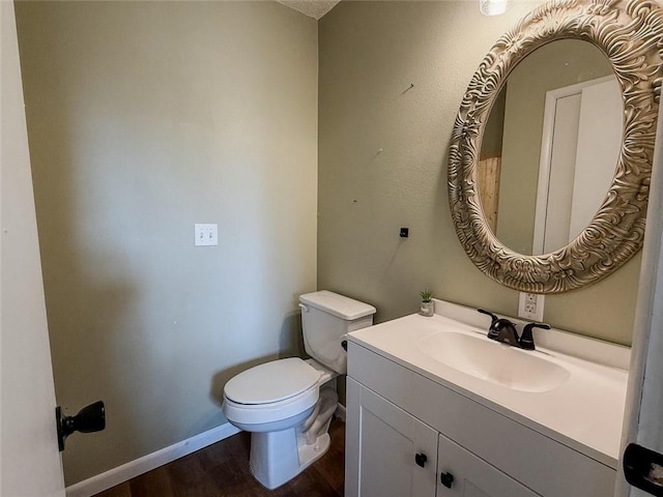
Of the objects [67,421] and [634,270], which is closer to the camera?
[67,421]

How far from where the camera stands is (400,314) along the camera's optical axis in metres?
1.56

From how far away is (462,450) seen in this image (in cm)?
82

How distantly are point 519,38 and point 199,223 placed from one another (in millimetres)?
1529

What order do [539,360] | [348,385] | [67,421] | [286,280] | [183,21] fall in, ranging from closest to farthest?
1. [67,421]
2. [539,360]
3. [348,385]
4. [183,21]
5. [286,280]

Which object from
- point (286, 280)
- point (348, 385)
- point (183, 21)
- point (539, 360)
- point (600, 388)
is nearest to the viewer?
point (600, 388)

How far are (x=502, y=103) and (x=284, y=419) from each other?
1.54 meters

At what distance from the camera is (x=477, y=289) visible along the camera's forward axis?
124 centimetres

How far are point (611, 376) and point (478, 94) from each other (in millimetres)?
1011

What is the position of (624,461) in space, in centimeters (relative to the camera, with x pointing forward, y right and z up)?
(40, 38, -27)

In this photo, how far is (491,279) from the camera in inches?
46.9

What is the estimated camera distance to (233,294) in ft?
5.70

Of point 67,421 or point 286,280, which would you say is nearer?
point 67,421

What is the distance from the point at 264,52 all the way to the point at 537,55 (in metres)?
1.33

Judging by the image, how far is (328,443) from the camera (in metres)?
1.73

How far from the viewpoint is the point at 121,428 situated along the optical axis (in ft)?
4.83

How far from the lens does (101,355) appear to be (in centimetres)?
139

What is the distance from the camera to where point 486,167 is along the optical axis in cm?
119

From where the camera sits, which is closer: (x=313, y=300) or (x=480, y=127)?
(x=480, y=127)

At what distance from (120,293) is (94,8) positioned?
1186 millimetres

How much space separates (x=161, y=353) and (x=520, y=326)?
1.59 metres

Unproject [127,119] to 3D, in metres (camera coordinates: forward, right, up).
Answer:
(1.37, -0.89, 0.56)

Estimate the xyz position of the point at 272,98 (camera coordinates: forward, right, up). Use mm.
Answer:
(1776, -333, 852)
